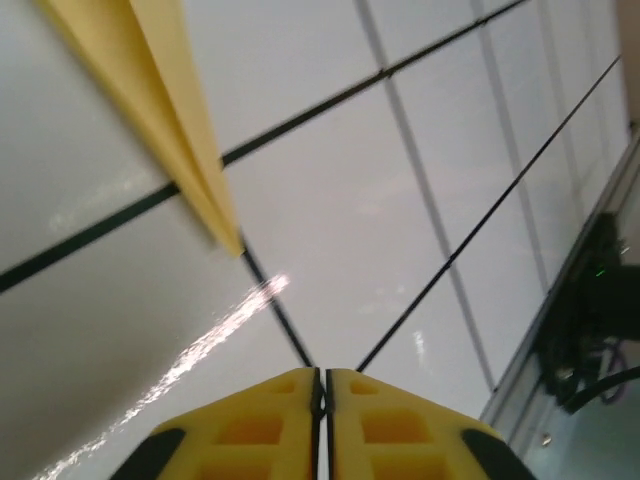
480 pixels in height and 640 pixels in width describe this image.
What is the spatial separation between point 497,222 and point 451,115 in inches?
3.02

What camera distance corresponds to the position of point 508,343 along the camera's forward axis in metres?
0.255

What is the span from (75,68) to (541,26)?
314 millimetres

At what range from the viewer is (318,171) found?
5.90 inches

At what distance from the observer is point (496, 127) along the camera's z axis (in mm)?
242

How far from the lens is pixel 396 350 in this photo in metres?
0.180

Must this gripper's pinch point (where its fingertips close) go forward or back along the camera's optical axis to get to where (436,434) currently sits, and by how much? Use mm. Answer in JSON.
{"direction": "back", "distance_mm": 32}

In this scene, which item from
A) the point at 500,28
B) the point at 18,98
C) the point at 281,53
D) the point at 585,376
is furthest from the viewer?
the point at 585,376

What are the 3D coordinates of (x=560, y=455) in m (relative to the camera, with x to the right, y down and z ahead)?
(0.195, 0.172, 0.315)

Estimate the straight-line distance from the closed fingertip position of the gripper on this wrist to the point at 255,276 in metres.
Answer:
0.050

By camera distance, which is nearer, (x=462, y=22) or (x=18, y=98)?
(x=18, y=98)

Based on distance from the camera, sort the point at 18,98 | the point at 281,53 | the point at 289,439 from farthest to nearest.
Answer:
the point at 281,53 > the point at 18,98 > the point at 289,439

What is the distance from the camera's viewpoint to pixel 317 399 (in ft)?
0.254

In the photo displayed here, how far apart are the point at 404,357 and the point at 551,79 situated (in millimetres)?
254

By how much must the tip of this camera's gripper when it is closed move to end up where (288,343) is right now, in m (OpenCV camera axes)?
(-0.012, 0.002, 0.047)

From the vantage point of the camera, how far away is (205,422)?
0.066 metres

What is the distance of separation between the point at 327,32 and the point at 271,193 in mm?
69

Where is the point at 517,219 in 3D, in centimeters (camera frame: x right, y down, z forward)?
(13.3, -1.5, 26.2)

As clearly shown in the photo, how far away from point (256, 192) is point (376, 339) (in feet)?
0.277

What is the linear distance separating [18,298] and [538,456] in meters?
0.334

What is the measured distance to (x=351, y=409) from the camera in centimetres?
7.0

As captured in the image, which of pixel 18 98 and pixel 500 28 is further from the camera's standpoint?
pixel 500 28

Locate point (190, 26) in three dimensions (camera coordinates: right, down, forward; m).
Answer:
(-0.038, -0.064, 0.117)

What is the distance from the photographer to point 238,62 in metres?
0.127

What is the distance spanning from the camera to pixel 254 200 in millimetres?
132

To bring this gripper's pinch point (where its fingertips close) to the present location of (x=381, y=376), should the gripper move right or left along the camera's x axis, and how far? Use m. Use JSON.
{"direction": "right", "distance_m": 0.026}

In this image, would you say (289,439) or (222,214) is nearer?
(289,439)
